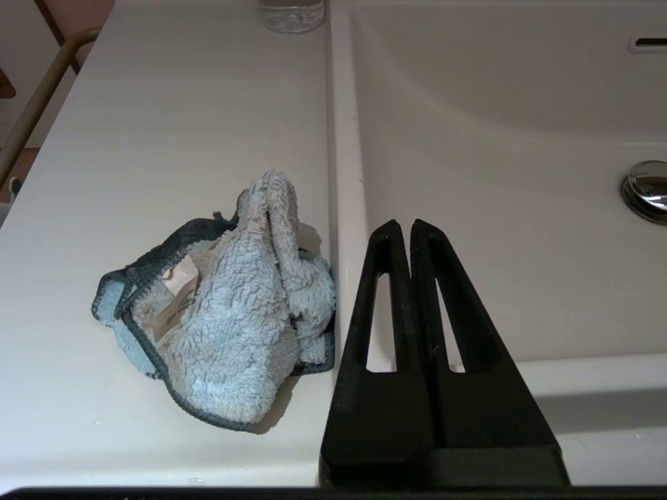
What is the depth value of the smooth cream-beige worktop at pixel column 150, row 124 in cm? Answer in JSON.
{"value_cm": 39.8}
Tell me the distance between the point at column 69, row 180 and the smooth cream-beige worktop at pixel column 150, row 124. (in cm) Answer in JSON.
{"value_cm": 8.1}
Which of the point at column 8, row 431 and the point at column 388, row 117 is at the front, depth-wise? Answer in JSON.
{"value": "point at column 8, row 431"}
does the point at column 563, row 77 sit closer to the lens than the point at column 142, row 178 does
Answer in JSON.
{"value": false}
